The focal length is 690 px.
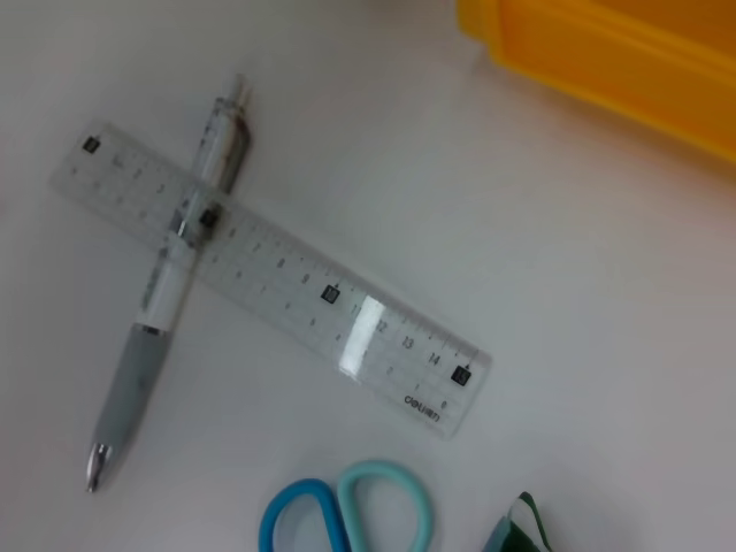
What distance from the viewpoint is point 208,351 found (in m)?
0.235

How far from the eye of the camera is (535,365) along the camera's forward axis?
0.217 m

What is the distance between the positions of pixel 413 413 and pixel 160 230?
0.359ft

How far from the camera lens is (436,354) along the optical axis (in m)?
0.222

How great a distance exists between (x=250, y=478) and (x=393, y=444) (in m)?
0.048

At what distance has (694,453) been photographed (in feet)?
0.672

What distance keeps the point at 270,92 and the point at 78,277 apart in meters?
0.095

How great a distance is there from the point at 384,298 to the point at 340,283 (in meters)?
0.016

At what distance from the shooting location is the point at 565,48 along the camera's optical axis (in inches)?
7.38

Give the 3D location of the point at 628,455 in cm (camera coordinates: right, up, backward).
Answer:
(7.5, -5.3, -20.8)

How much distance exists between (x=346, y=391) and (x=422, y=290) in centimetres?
4.1

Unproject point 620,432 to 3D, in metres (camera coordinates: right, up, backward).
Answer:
(0.073, -0.046, -0.209)

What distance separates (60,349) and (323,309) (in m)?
0.094

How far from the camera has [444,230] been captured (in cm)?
23.2

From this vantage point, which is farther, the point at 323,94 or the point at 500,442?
the point at 323,94

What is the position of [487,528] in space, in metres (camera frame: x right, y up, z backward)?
(0.033, -0.075, -0.209)

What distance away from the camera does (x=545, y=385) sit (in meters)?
0.216

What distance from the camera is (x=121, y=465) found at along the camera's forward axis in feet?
0.759

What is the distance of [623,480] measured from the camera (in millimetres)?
206
